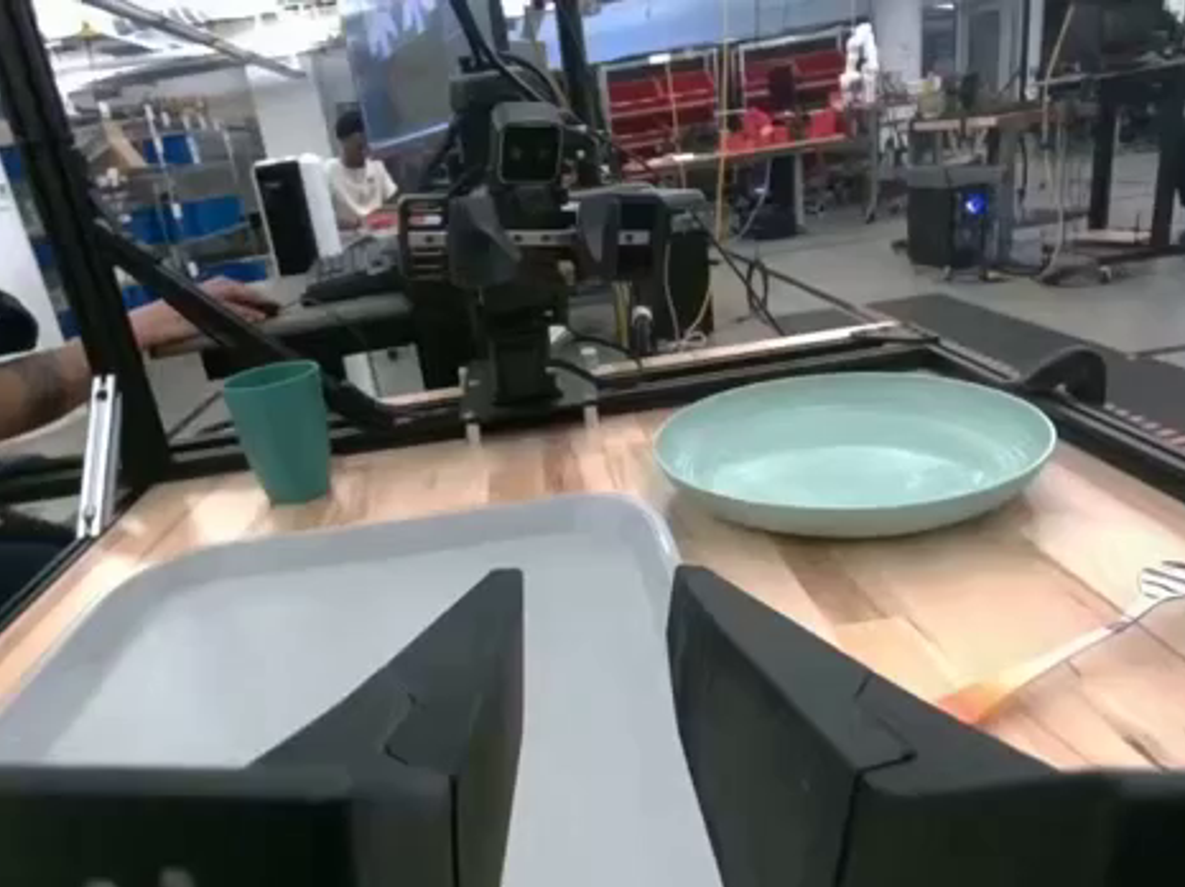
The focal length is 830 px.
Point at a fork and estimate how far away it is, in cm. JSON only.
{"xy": [1176, 582], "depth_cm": 40.7}
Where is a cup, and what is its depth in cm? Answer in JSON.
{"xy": [273, 393], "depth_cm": 67.3}
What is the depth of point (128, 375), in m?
0.786
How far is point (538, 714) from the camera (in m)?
0.388
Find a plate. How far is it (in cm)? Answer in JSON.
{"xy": [847, 454], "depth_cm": 62.6}
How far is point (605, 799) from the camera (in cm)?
33.1
